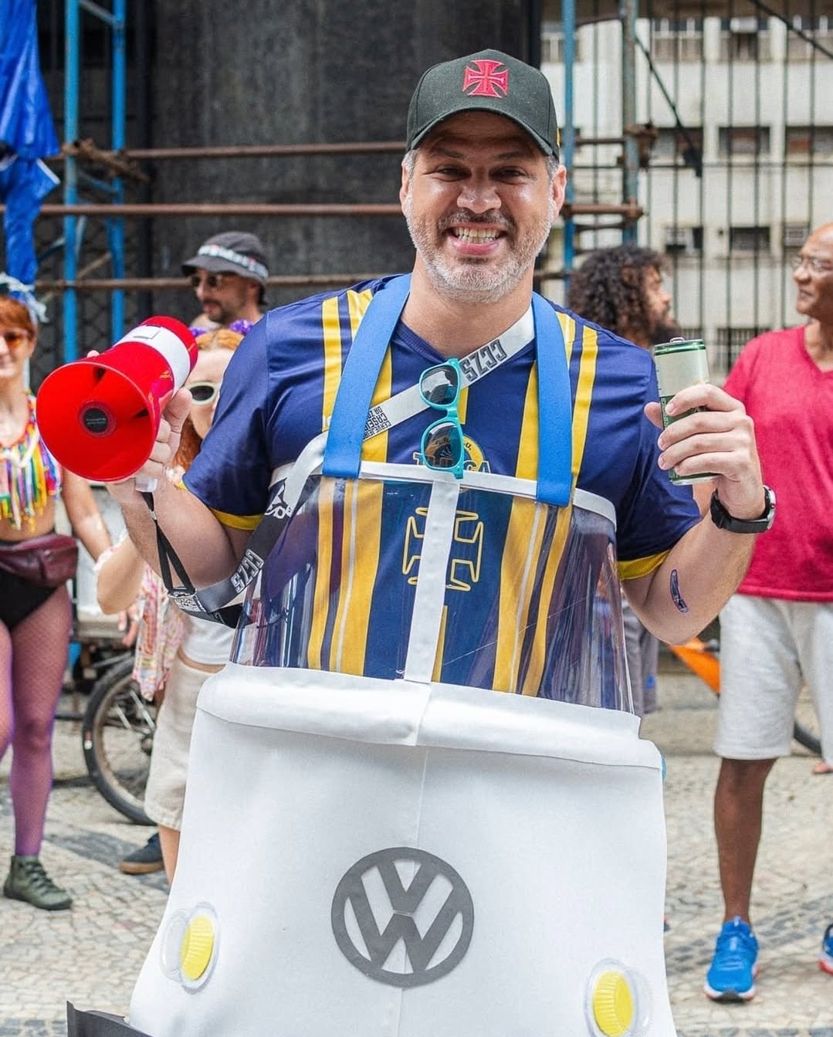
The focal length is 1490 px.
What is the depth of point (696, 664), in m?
6.699
